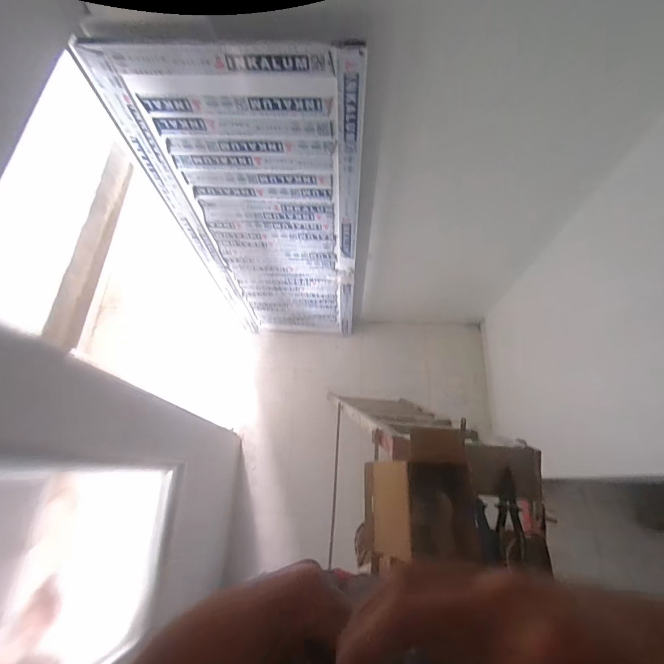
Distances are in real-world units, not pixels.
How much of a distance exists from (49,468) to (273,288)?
1395mm

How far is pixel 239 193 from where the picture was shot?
147.6 cm

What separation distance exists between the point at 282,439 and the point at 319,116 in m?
1.952

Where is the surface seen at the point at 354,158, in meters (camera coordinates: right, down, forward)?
(0.078, -0.606, 1.284)

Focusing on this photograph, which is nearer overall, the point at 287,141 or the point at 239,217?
the point at 287,141

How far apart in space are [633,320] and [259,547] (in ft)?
7.464

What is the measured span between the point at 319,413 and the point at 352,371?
41.0cm

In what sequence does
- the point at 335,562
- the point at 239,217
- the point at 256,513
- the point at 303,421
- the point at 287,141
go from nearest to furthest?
1. the point at 287,141
2. the point at 335,562
3. the point at 239,217
4. the point at 256,513
5. the point at 303,421

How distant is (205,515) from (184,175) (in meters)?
1.583

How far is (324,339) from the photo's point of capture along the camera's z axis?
108.81 inches

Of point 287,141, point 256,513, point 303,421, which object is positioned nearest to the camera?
point 287,141

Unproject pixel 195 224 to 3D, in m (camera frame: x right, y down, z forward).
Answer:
(-0.625, -0.490, 1.673)

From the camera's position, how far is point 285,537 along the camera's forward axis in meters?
2.162

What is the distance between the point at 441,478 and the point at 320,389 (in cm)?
196.8

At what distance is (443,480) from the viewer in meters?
0.685

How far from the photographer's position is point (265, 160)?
1314 millimetres

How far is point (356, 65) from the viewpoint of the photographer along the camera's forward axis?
99.1 cm

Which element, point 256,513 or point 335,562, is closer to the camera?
point 335,562

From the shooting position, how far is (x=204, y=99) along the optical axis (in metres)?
1.114

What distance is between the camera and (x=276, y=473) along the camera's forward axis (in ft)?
7.700

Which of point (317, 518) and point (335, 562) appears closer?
point (335, 562)

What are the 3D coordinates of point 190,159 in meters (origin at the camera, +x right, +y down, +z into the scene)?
(-0.514, -0.627, 1.333)

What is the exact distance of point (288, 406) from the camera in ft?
8.465
